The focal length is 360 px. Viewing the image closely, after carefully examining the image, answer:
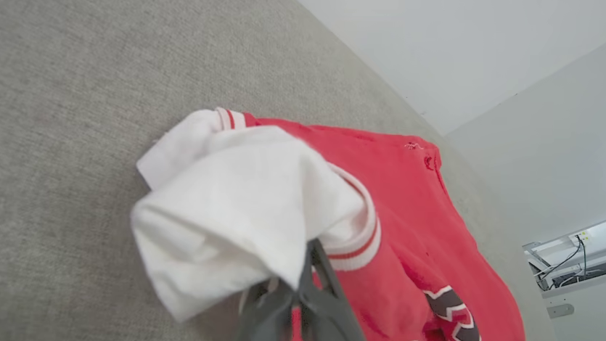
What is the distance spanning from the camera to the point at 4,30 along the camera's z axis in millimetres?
141

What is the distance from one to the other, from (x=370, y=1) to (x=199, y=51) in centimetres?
44.5

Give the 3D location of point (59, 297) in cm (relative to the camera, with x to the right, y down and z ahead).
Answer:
(-8.3, 4.3, 11.7)

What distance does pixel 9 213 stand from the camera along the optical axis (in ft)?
0.38

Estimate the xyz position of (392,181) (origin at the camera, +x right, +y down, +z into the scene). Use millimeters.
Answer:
(73, 9, 294)

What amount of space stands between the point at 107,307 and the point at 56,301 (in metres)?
0.02

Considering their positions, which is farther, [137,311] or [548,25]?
[548,25]

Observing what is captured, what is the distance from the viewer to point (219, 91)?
0.21 meters

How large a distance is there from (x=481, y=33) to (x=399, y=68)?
0.15 metres

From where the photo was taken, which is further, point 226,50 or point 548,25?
point 548,25

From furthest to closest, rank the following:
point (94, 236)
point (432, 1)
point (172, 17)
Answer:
point (432, 1) > point (172, 17) > point (94, 236)

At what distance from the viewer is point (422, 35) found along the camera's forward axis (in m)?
0.64

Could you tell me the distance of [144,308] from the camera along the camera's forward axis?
133mm

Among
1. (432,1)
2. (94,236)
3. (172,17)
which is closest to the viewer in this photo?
(94,236)

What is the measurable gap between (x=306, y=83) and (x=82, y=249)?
0.20m

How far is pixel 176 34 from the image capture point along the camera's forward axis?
0.21 m

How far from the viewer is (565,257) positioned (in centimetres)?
148.0

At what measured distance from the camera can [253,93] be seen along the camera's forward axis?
8.92 inches

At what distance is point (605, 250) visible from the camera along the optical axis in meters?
1.43

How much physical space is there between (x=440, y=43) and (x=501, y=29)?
0.11 metres

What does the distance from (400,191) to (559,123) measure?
2.653 feet

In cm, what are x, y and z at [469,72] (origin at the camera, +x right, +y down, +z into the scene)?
(32.8, -19.2, 71.7)

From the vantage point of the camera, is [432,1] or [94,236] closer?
[94,236]
